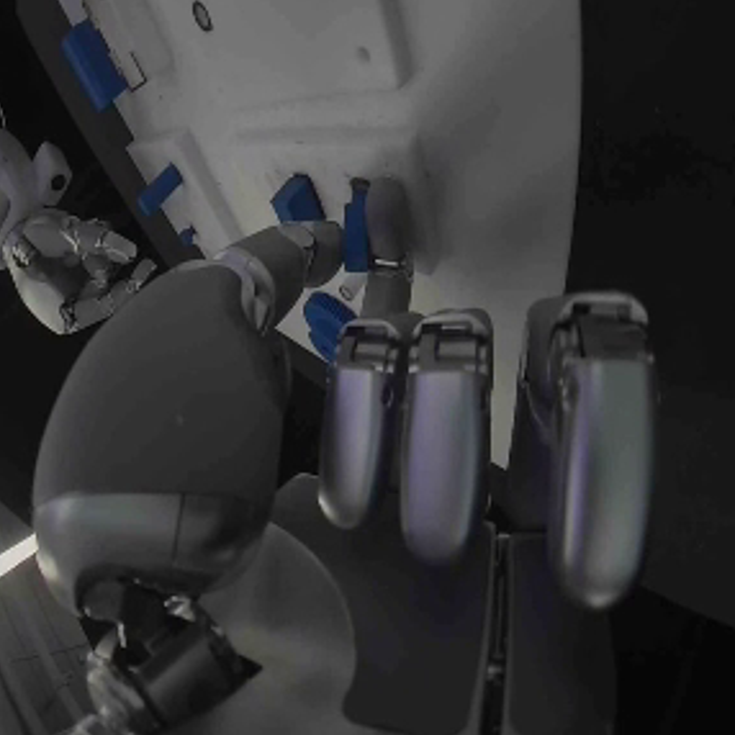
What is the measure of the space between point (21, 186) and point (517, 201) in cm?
40.4

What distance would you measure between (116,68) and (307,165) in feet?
0.651

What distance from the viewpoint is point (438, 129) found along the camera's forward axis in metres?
0.099

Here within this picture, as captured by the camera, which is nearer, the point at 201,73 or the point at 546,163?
the point at 546,163

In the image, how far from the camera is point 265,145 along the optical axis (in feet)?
0.464

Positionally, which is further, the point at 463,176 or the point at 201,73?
the point at 201,73

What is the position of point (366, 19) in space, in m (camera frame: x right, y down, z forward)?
(0.002, -0.075, 0.075)

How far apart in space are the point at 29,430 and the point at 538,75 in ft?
4.726

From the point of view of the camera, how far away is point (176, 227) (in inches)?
12.58

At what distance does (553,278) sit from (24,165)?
43.0 cm

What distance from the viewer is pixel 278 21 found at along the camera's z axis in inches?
3.49

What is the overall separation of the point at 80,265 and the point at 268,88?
0.895ft

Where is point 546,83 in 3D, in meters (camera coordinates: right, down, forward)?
(0.048, -0.054, 0.070)

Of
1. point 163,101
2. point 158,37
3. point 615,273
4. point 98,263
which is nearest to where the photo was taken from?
point 615,273

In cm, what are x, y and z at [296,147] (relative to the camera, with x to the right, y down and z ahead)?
(-2.9, -7.3, 13.0)

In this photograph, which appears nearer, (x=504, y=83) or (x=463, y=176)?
(x=504, y=83)

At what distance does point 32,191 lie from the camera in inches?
8.50

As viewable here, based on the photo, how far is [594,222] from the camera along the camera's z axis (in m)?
0.094

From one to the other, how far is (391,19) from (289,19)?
0.123 ft

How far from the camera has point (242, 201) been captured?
214 mm

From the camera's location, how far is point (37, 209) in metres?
0.223

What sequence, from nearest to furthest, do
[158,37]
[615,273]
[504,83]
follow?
[504,83] < [615,273] < [158,37]

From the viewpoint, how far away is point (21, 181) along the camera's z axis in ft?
0.666
